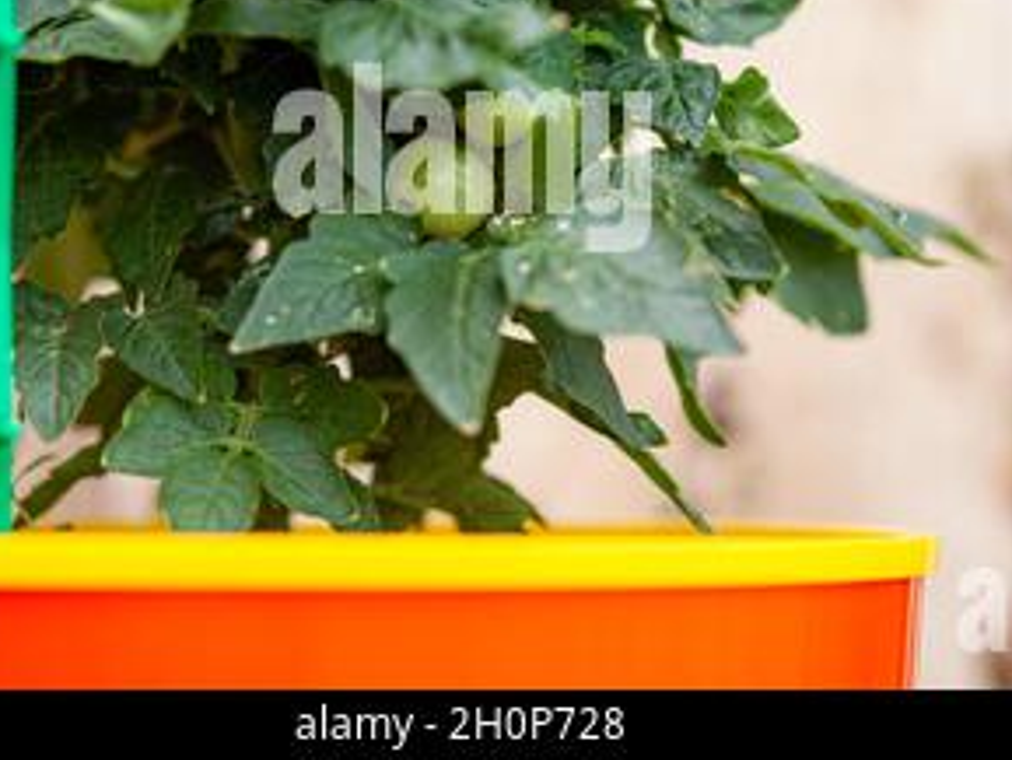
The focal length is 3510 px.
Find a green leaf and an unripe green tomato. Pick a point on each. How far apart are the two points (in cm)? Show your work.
Green leaf: at (618, 285), depth ≈ 80.2 cm
Unripe green tomato: at (442, 187), depth ≈ 85.5 cm
Difference across the image ≈ 4.6 cm
Depth difference = 85.5 - 80.2 = 5.3 cm
Distance = √(difference across the image² + depth difference²) = √(4.6² + 5.3²) = 7.0 cm
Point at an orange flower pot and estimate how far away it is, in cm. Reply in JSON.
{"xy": [323, 611], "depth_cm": 79.1}
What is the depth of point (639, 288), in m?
0.800
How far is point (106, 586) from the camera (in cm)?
78.7
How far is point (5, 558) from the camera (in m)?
0.792
